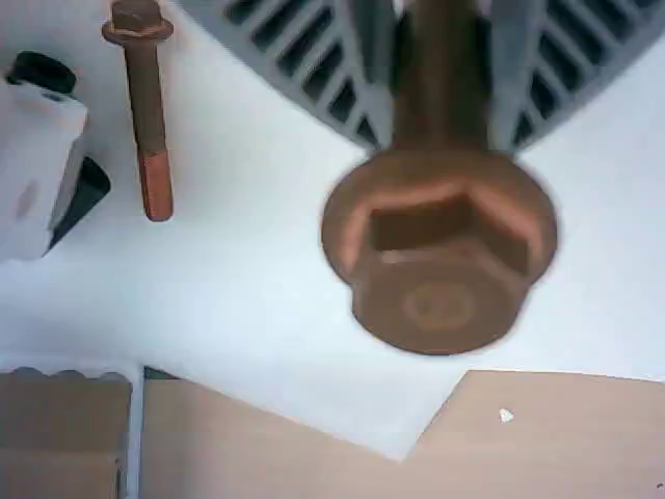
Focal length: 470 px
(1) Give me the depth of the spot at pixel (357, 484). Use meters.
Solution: 0.245
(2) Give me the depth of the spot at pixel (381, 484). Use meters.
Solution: 0.245
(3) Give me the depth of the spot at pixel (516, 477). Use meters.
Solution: 0.242
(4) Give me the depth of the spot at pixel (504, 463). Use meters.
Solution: 0.242
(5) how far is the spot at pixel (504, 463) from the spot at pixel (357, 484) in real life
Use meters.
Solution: 0.076
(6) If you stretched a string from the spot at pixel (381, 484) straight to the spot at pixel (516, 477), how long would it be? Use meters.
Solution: 0.069
